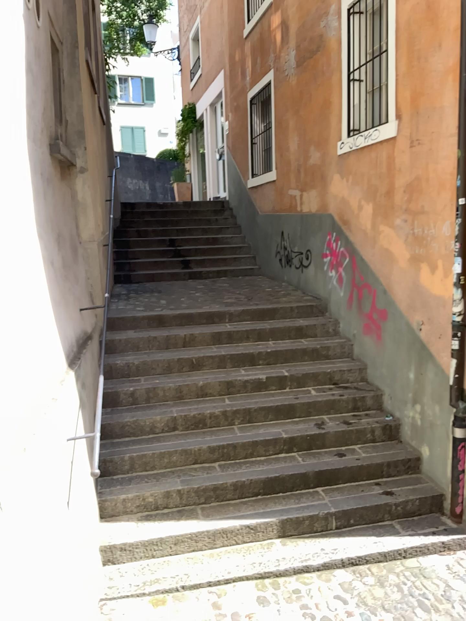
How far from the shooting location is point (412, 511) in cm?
396

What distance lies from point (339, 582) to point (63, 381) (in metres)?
2.15

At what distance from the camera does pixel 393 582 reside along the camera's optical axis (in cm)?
327

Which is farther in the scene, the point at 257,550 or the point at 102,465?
the point at 102,465

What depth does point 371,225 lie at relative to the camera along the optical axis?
15.8 feet

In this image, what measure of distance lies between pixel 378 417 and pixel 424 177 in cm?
207

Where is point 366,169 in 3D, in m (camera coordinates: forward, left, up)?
(4.88, -1.25, 1.31)

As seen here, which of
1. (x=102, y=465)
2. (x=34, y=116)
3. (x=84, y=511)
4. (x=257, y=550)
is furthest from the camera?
(x=102, y=465)

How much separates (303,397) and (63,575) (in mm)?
2727

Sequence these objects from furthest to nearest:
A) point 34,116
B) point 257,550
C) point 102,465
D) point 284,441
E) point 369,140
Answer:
1. point 369,140
2. point 284,441
3. point 102,465
4. point 257,550
5. point 34,116

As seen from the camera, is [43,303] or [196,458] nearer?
[43,303]

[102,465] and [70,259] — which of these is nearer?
[102,465]

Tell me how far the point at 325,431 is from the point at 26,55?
11.5 ft

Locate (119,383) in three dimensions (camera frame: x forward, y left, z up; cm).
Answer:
(465, 103, -67)

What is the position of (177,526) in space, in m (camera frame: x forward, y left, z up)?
(3.61, 0.40, -1.52)

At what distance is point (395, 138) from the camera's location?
14.3 feet

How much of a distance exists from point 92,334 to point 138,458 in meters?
1.25

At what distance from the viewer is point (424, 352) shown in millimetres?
4078

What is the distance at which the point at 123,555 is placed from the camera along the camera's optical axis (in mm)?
3463

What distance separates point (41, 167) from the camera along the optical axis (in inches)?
141

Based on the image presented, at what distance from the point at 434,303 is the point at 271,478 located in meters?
1.83

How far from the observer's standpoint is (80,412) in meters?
3.47

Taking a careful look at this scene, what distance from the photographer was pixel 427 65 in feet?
12.9
